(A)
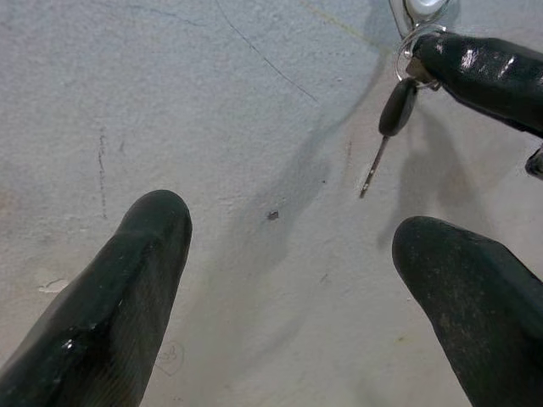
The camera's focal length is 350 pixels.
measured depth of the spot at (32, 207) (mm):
191
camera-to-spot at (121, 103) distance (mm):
181
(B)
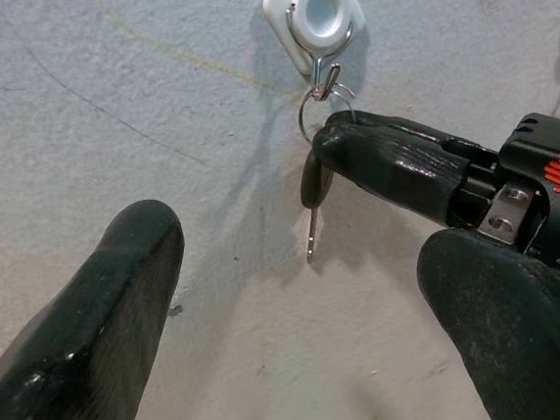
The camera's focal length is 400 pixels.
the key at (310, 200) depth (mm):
210
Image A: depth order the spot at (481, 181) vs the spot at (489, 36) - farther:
spot at (481, 181)
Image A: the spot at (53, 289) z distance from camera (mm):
218
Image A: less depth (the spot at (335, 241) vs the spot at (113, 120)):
spot at (113, 120)
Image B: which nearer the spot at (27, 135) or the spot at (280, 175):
spot at (27, 135)
